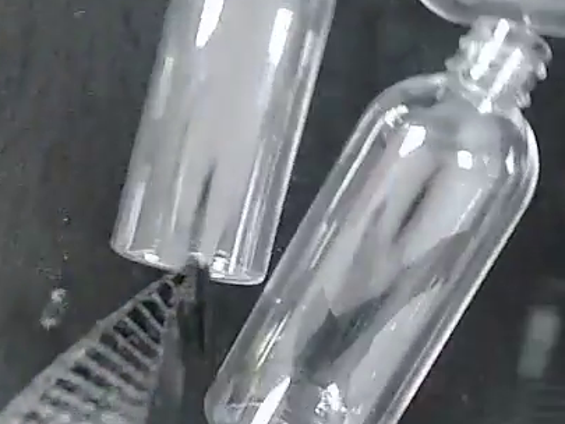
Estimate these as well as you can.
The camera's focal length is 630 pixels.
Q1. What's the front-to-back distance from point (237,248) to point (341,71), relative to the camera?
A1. about 2.4 centimeters

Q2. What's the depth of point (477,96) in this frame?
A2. about 13.3 centimeters

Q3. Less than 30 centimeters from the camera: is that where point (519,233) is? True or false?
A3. true

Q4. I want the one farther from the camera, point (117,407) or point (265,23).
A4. point (265,23)

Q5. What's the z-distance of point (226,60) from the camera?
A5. about 14.6 centimeters

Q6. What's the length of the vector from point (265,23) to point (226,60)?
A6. about 1.3 centimeters

